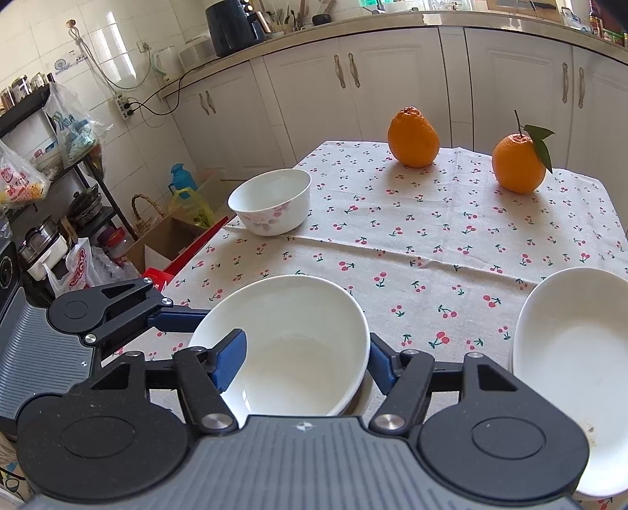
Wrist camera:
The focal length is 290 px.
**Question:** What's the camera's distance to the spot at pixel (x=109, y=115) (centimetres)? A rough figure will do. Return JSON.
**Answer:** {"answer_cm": 124}

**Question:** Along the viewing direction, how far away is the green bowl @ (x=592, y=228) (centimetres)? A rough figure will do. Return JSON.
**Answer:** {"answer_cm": null}

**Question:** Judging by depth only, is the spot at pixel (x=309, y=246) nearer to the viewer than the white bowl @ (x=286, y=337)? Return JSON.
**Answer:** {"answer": false}

